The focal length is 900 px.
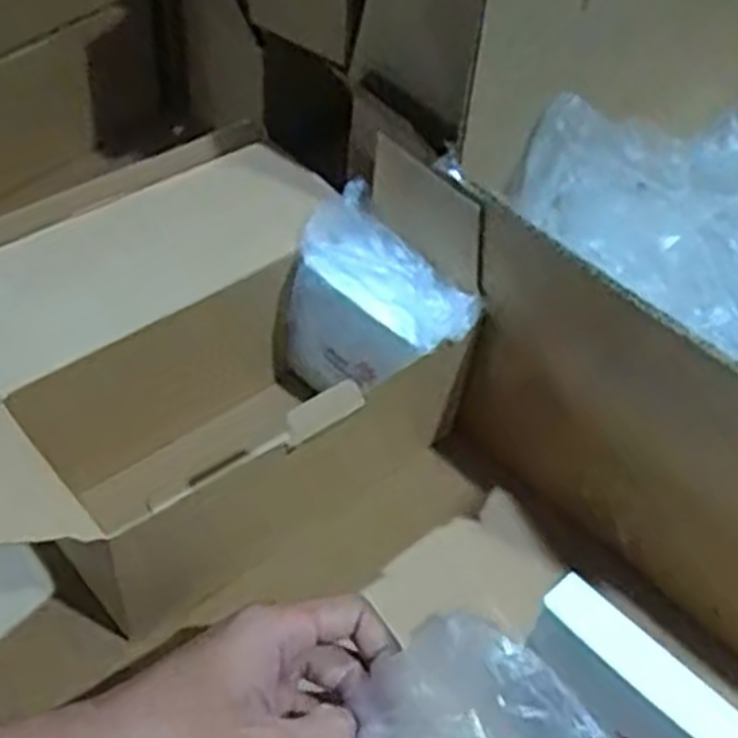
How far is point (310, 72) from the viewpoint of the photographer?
1.936 feet

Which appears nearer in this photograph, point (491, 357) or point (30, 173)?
point (491, 357)

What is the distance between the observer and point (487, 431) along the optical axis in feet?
1.60

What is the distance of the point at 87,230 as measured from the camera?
18.06 inches

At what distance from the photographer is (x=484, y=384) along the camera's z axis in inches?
18.52

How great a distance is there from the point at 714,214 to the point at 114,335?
32.6cm

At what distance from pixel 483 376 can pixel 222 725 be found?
223mm

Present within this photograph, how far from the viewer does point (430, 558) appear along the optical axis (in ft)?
1.54

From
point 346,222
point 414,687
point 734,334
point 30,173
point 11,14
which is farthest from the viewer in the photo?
point 30,173

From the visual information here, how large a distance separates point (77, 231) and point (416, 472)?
22.2 centimetres

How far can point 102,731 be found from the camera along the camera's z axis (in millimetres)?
323

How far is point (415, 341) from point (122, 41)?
34.2cm

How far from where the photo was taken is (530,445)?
47.5 cm

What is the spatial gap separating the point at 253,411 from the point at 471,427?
126 mm

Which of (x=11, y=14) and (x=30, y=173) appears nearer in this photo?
(x=11, y=14)

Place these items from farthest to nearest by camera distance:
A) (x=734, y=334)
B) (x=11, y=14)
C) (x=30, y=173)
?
(x=30, y=173)
(x=11, y=14)
(x=734, y=334)

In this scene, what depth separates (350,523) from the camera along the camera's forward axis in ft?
1.59

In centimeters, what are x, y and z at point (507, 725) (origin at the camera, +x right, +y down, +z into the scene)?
(5.2, 13.4, 33.6)

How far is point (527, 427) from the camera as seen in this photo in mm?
469

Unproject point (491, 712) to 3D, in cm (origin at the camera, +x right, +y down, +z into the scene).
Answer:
(4.6, 13.1, 33.9)

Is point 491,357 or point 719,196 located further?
point 719,196

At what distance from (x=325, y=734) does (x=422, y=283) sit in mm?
215

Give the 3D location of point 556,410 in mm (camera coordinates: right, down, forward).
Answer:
(92, 21, 451)
